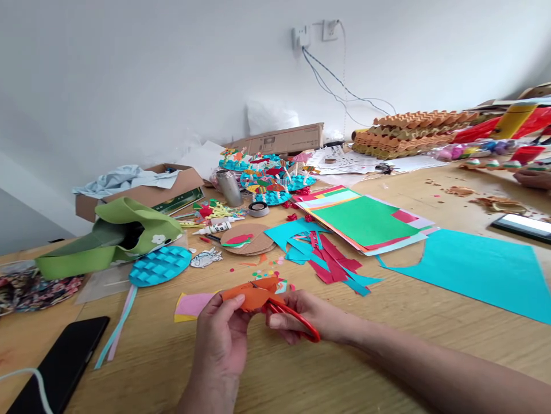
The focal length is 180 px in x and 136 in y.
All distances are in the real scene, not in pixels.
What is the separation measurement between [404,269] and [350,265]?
9.5cm

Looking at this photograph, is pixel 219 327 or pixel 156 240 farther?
pixel 156 240

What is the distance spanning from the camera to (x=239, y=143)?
0.986 meters

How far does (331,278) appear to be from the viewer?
1.229ft

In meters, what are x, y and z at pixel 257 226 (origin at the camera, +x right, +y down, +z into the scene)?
(-0.056, 0.078, 0.531)

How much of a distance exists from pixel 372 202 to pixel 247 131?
832mm

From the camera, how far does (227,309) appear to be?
8.87 inches

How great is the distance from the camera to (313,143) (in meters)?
0.803

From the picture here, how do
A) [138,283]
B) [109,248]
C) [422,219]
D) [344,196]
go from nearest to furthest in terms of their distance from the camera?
[109,248]
[138,283]
[422,219]
[344,196]

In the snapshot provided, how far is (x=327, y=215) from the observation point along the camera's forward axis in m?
0.544

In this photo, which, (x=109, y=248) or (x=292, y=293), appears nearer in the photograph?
(x=292, y=293)

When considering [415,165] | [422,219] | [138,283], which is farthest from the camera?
[415,165]

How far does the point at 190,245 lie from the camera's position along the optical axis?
19.84 inches

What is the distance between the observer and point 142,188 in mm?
531

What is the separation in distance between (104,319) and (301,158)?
0.773 m

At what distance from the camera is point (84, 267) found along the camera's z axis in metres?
0.309

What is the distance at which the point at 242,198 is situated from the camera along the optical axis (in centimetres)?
70.2

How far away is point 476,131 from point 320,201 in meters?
0.910

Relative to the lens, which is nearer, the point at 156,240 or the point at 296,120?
the point at 156,240

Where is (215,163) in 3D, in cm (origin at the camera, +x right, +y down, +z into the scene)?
(-34.1, -32.4, 97.5)

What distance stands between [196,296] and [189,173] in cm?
52.8

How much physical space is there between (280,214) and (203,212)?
0.257 meters

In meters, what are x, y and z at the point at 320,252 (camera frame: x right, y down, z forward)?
(0.102, 0.140, 0.435)
